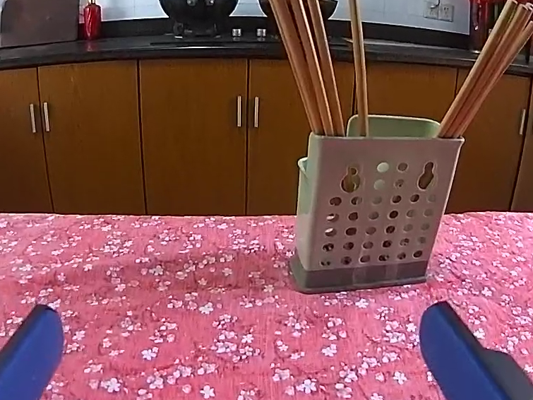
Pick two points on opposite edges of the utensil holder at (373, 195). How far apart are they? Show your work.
True size ≈ 15.6 cm
Opposite edges: (369, 287), (383, 115)
Size in the image = √((383 − 369)² + (287 − 115)²) = 173 px
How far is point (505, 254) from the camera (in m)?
0.426
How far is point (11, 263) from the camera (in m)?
0.386
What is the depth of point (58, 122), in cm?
148.4
